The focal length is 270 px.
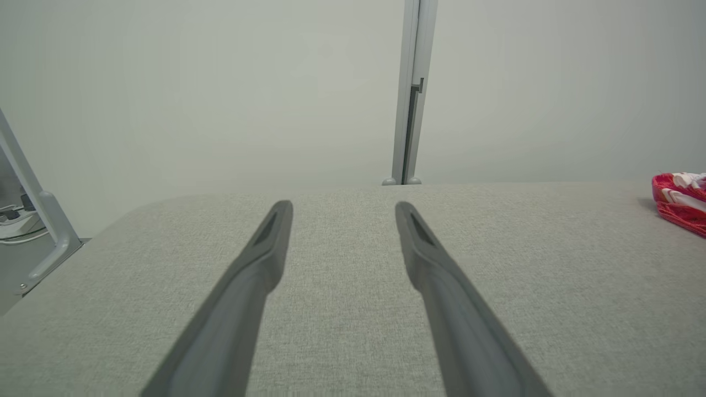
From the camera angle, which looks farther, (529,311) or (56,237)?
(56,237)

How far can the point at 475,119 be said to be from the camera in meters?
0.693

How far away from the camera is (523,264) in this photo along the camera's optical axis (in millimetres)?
278

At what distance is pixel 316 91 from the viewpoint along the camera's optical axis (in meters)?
0.647

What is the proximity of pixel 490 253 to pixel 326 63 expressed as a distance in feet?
1.731

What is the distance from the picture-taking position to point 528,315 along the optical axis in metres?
0.227

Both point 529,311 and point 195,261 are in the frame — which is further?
point 195,261

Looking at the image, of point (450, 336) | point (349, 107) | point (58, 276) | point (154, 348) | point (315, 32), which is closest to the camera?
point (450, 336)

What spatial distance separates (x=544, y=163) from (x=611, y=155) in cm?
20.1

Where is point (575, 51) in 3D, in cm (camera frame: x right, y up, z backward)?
(52.8, 32.6, -61.7)

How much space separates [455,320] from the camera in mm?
61

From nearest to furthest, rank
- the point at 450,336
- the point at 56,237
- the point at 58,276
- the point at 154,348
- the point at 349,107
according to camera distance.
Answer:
the point at 450,336 → the point at 154,348 → the point at 58,276 → the point at 349,107 → the point at 56,237

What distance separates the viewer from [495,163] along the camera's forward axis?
0.755 m

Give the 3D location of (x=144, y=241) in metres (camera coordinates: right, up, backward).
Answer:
(-0.268, -0.068, -0.342)

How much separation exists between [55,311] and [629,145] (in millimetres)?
1210

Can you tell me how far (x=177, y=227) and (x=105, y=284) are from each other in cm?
10.6

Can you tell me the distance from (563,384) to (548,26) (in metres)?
0.714

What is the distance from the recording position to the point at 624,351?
198mm

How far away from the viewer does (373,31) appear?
590 millimetres

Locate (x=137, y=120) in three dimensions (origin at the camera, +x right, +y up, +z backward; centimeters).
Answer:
(-53.9, 17.3, -66.3)

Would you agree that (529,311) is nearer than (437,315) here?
No

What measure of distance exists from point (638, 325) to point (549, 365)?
101 mm

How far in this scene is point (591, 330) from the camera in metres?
0.214
